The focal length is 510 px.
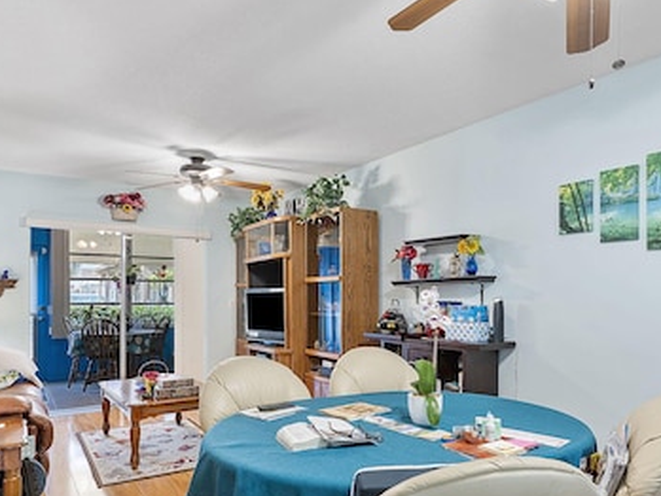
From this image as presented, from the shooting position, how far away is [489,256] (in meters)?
3.64

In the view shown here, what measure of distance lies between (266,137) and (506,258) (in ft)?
6.68

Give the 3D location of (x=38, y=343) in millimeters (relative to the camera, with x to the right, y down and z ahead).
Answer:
(-3890, 1300, 6798)

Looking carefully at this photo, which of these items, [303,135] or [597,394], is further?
[303,135]

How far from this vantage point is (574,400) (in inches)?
120

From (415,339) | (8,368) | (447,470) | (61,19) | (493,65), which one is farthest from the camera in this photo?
(8,368)

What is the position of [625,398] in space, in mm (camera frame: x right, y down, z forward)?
(1663, 853, 2793)

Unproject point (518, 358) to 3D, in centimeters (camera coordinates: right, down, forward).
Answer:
(126, 75, 337)

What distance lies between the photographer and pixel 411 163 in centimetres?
445

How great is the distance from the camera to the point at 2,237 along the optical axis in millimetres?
5149

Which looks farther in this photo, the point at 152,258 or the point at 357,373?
the point at 152,258

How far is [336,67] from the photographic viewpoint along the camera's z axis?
9.51 ft

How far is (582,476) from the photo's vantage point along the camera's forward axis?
3.41 ft

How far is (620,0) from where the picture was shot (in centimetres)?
226

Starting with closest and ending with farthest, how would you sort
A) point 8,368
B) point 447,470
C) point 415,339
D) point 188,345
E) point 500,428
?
point 447,470 < point 500,428 < point 415,339 < point 8,368 < point 188,345

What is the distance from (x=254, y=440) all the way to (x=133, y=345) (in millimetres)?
5146

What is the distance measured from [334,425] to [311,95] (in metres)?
2.15

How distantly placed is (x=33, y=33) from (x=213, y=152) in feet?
6.66

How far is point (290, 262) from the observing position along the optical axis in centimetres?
507

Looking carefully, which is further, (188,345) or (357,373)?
(188,345)

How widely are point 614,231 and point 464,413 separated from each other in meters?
1.48

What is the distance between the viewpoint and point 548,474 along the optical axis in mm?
1004

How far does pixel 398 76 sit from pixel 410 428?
199 centimetres
